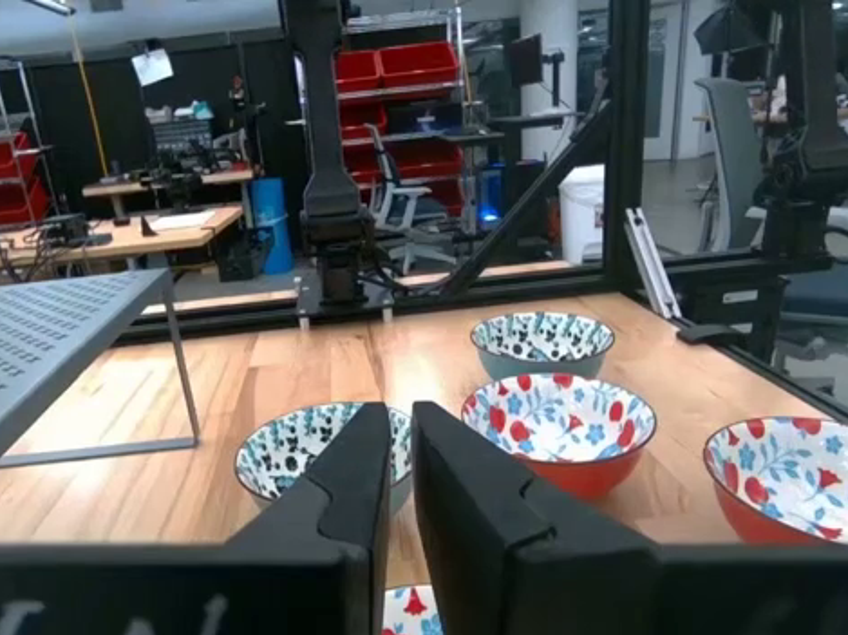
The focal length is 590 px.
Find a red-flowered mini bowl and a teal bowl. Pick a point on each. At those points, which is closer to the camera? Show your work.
Red-flowered mini bowl: at (568, 422), depth ≈ 42.5 cm
Teal bowl: at (528, 342), depth ≈ 53.9 cm
Compare the depths: 42.5 < 53.9
Closer to the camera: red-flowered mini bowl
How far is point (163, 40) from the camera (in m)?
4.586
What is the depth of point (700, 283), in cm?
75.0
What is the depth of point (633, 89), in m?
0.677
